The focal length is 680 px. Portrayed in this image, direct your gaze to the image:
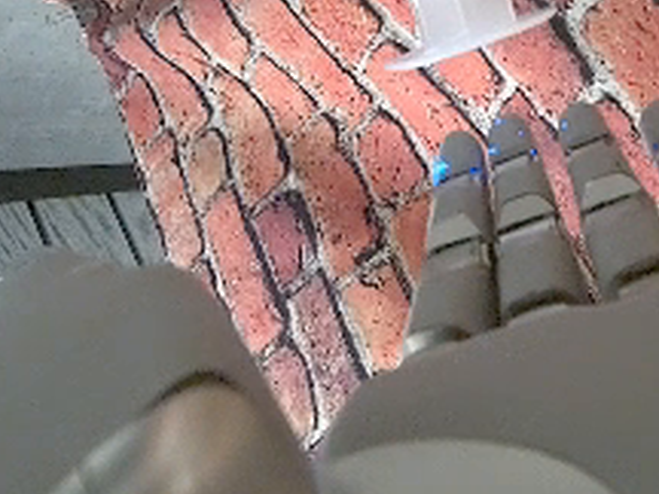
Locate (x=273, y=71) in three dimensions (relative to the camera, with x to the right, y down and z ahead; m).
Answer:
(-0.061, -0.186, 0.777)

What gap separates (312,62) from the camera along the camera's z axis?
28.54 inches

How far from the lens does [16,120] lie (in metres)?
1.56

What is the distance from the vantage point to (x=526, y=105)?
0.55 m

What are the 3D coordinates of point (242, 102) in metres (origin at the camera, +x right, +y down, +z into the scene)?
(-0.102, -0.165, 0.841)

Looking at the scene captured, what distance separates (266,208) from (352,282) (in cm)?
15.1

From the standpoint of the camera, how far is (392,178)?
2.259ft

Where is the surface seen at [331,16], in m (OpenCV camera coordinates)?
(0.004, -0.218, 0.682)

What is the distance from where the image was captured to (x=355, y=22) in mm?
665

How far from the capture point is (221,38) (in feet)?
2.65

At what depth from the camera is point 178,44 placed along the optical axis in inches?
34.35

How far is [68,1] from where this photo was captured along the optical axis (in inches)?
42.25

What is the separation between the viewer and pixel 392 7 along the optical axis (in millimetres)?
633
